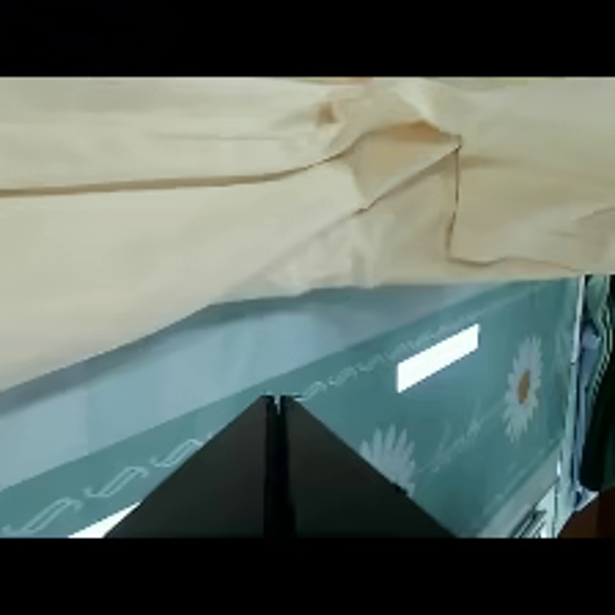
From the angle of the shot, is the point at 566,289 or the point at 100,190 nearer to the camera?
the point at 100,190

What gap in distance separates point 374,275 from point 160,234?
0.577ft

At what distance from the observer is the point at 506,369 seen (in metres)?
0.647

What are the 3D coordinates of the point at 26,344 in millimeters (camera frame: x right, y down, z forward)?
(-95, 10, 239)

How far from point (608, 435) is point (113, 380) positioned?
862 mm

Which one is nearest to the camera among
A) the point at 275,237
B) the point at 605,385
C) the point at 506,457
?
the point at 275,237

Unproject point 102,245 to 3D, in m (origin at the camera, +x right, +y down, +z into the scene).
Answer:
(-0.072, -0.028, 0.258)

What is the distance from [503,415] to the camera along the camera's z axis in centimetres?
66.0

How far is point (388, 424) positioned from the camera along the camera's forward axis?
0.467 meters

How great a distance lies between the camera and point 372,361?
43.5cm

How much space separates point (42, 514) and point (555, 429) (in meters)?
0.719

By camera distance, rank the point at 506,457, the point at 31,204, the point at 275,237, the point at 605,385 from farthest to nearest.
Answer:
the point at 605,385 → the point at 506,457 → the point at 275,237 → the point at 31,204

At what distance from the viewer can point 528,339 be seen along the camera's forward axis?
687 mm

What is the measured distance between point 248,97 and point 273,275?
0.291ft

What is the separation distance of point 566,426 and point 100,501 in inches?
29.74

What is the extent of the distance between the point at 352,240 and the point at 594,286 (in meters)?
0.584

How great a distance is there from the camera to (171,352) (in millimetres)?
296

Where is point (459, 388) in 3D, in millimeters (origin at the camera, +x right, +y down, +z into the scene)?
(147, 60, 560)

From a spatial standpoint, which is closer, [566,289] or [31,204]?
[31,204]

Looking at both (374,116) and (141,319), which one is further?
(374,116)

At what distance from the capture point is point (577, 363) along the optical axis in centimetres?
87.3

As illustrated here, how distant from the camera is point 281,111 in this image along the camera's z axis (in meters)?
0.328

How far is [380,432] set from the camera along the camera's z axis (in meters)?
0.460
